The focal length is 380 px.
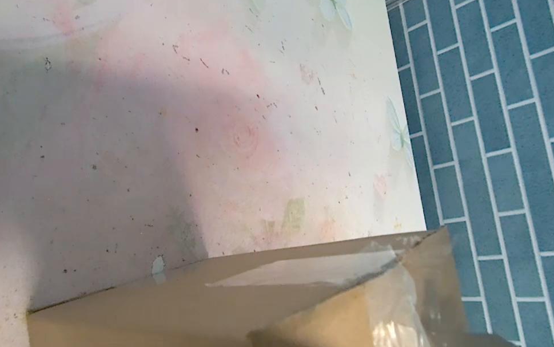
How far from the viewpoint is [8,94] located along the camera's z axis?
198 mm

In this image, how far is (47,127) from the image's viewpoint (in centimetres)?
21.1

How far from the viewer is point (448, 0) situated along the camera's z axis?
0.762m

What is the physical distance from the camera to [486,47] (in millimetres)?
718

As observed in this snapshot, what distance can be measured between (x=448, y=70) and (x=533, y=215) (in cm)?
26.4

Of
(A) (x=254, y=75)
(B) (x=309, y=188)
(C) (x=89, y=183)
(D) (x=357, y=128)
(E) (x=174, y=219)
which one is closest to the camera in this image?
(C) (x=89, y=183)

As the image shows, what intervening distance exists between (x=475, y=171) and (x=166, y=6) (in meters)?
0.601

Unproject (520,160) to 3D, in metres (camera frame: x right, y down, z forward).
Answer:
(0.377, -0.017, 0.677)

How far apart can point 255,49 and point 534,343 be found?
60.5 cm

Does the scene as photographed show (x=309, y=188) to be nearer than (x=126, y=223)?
No

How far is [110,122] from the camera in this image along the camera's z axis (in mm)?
246

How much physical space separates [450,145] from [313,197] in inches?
16.40

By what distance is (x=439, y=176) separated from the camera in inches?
29.53

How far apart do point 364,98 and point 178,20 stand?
1.132 ft

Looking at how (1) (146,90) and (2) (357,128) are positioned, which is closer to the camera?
(1) (146,90)

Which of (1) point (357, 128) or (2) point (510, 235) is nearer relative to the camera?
(1) point (357, 128)

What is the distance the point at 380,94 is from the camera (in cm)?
64.7

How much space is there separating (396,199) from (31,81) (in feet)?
1.711

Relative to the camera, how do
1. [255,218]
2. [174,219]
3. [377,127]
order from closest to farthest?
[174,219]
[255,218]
[377,127]

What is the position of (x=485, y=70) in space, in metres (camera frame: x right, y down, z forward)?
(0.342, -0.161, 0.717)

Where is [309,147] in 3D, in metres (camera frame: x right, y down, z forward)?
(0.032, -0.025, 0.441)

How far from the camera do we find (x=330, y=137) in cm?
48.5

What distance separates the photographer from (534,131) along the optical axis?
2.198 feet
